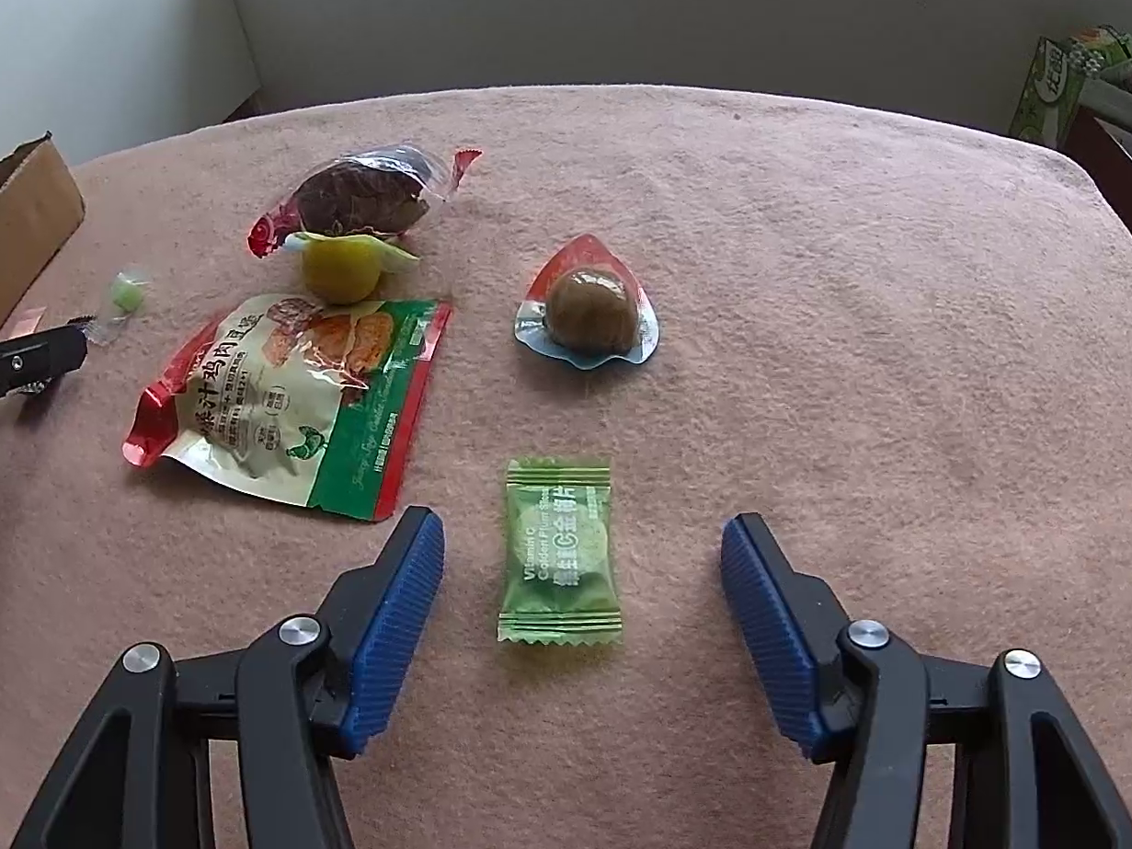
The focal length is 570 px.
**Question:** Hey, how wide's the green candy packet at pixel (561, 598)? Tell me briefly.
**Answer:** It's about 2.2 centimeters across.

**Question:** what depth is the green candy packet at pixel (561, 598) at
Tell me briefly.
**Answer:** Close to 10.9 centimeters.

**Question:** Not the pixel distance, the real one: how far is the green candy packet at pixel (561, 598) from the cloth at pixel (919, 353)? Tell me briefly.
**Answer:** 12.5 centimeters or so.

